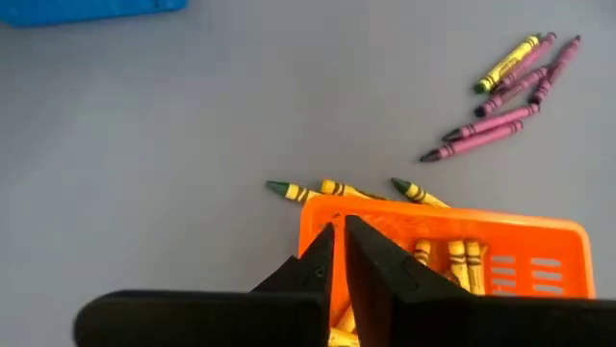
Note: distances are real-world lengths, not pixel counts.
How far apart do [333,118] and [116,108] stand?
0.127m

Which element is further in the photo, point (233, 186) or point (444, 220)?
point (233, 186)

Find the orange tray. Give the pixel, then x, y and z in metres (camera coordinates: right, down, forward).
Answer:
(539, 231), at (0.121, 0.029, 0.163)

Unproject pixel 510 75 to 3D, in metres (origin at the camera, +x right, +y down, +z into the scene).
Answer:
(0.153, -0.077, 0.237)

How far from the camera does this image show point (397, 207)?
0.453 feet

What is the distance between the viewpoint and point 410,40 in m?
0.230

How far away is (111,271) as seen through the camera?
0.157 m

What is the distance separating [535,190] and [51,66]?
12.79 inches

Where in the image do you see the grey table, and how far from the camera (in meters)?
[173, 135], 0.178 meters

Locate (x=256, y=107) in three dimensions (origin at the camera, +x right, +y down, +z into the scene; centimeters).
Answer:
(-3.3, -4.3, 19.2)

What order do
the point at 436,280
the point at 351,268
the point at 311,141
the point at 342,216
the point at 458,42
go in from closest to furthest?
the point at 436,280 → the point at 351,268 → the point at 342,216 → the point at 311,141 → the point at 458,42

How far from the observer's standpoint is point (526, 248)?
0.184 meters

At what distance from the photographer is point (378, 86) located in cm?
21.6

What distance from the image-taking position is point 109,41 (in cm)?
17.9

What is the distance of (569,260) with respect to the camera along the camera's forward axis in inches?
6.50

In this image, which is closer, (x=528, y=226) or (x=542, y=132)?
(x=528, y=226)

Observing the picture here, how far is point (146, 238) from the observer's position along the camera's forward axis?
164 mm

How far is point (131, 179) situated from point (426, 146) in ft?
0.609

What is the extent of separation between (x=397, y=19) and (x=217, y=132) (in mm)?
158
